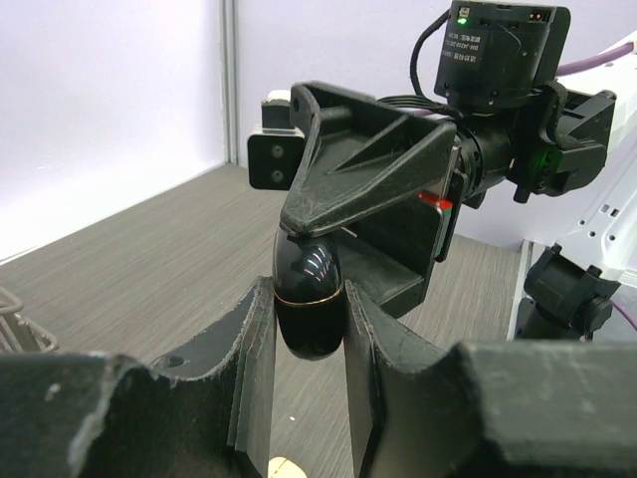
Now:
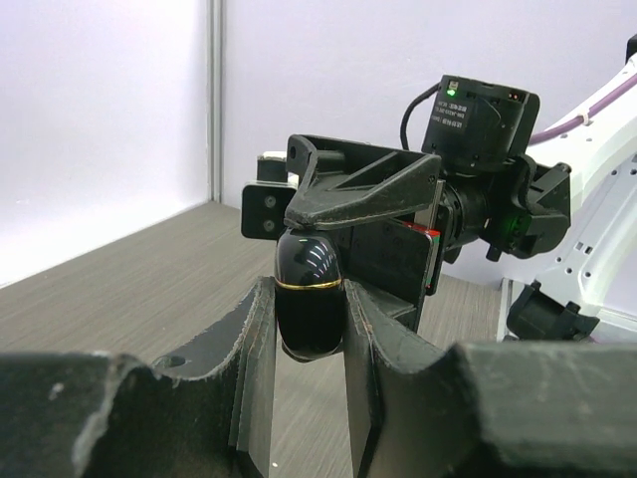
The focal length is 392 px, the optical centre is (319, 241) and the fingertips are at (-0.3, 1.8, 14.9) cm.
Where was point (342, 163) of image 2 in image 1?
[349, 121]
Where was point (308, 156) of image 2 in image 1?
[310, 118]
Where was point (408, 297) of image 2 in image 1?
[416, 268]
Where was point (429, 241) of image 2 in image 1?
[439, 215]
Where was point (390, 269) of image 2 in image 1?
[398, 236]
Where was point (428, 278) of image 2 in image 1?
[437, 249]
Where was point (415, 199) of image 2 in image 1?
[424, 178]
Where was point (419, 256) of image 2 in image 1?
[428, 230]
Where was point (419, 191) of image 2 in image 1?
[429, 170]
